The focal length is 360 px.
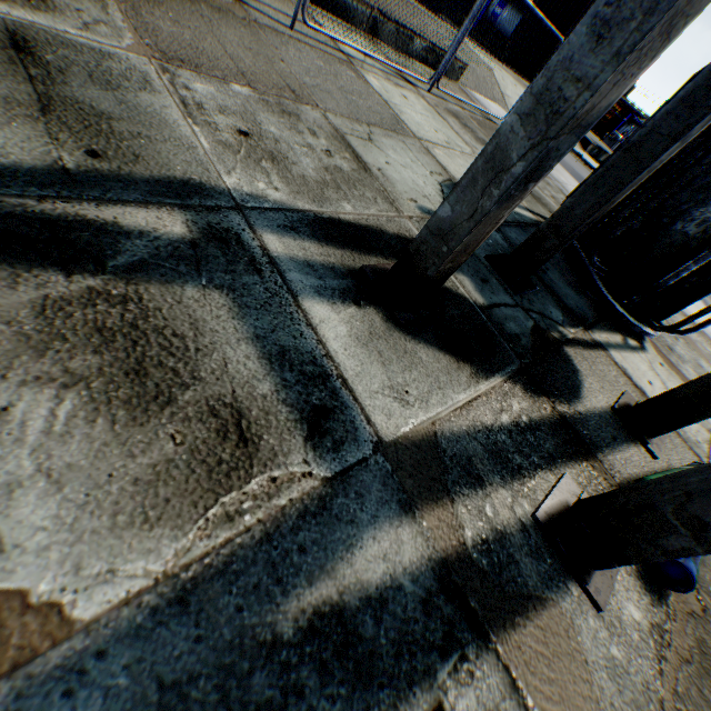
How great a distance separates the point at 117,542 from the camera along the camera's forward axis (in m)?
1.25

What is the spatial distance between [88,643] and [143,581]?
193mm

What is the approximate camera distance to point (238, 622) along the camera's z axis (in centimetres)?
129

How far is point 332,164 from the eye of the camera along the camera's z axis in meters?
3.72

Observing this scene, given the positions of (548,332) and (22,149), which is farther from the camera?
(548,332)

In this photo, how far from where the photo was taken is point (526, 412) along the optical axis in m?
2.93

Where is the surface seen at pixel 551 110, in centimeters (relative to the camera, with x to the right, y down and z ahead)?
(103, -128, 186)

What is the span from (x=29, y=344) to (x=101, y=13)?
3557 millimetres

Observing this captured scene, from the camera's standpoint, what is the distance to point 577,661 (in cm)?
188

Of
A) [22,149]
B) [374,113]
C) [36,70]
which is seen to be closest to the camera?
[22,149]

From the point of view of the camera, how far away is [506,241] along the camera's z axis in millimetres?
5051

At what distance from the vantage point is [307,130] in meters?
3.89

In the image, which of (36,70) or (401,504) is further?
(36,70)

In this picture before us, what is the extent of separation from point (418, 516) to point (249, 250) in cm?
195

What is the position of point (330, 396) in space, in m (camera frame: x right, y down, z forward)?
(-0.14, 0.23, 2.05)

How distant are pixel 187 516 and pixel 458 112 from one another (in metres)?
10.2

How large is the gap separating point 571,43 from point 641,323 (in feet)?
16.3

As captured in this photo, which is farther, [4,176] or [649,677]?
[649,677]

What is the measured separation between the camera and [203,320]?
6.31 ft

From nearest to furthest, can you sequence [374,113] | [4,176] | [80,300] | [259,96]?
[80,300], [4,176], [259,96], [374,113]

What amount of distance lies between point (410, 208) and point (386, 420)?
2870 millimetres

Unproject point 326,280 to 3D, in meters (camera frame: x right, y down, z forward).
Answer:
(-0.22, -0.55, 2.62)

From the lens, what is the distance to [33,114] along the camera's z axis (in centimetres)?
214
